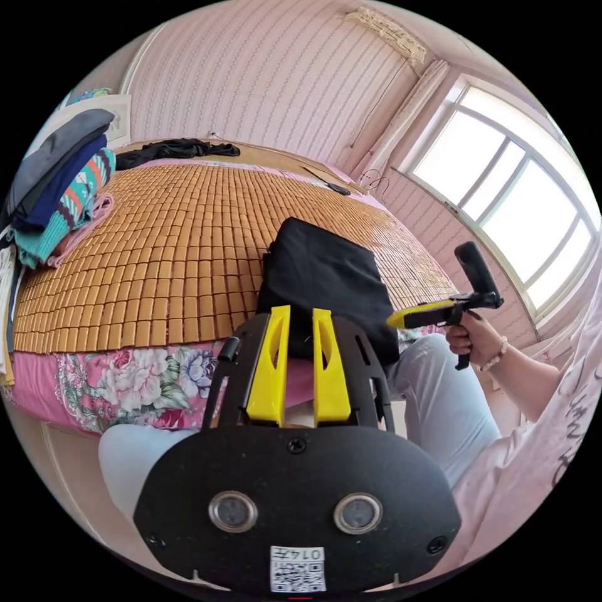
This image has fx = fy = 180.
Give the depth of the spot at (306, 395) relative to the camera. That's 281 millimetres.
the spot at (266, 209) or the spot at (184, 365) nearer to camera It looks like the spot at (184, 365) is nearer.
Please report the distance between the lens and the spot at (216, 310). Maybe 283 millimetres.
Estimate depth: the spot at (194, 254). It's roughly 326 millimetres from the lens.
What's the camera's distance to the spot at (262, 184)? Roughly 681 millimetres from the viewpoint.
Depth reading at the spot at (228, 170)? Depth: 692 millimetres.
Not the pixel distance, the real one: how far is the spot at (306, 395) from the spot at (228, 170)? About 1019 millimetres.
